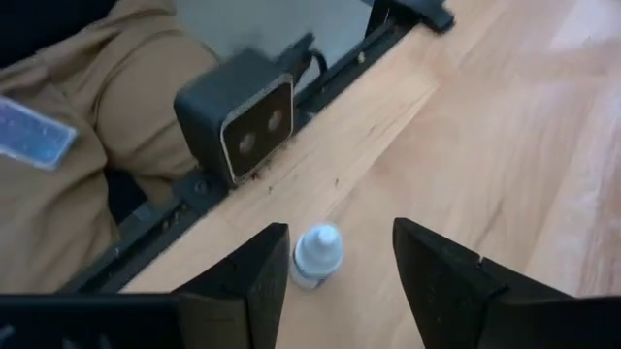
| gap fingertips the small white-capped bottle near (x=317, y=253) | 12 millimetres |
